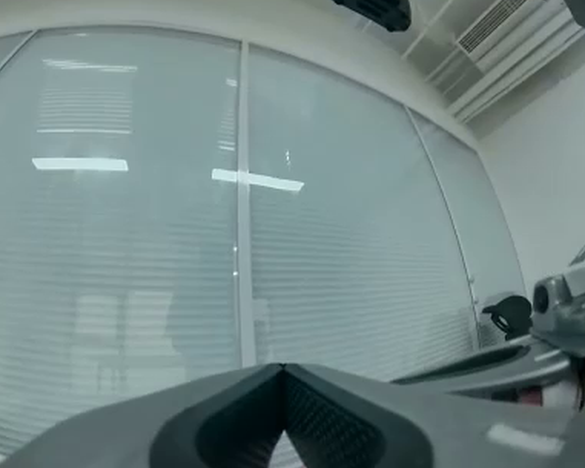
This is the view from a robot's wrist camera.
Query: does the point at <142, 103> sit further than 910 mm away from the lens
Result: Nope.
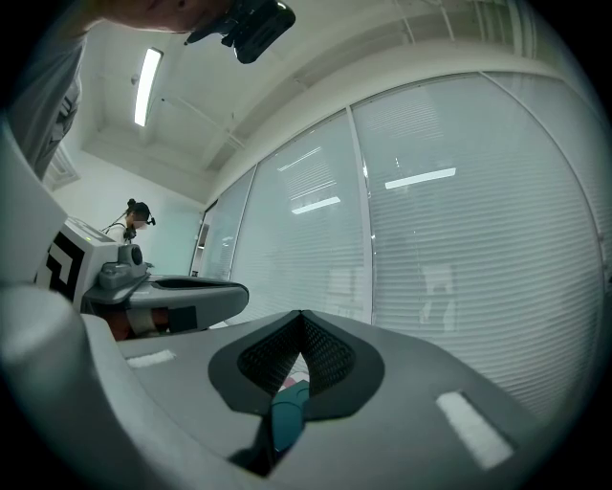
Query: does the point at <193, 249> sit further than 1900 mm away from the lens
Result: Yep.
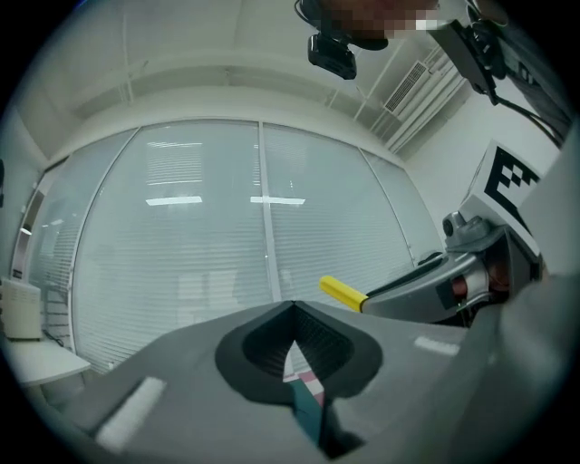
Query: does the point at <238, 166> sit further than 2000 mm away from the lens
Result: Nope.
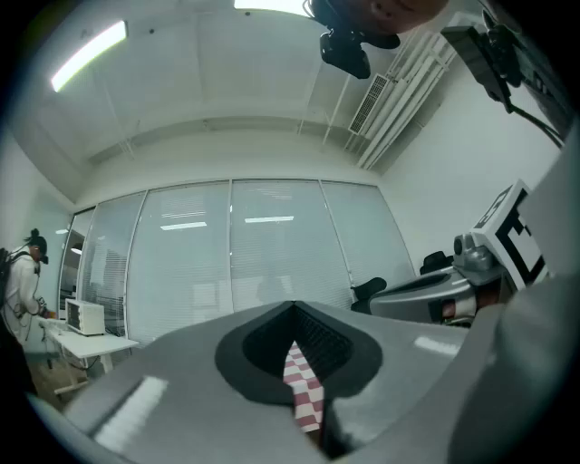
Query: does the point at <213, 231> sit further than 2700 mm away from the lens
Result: Nope.
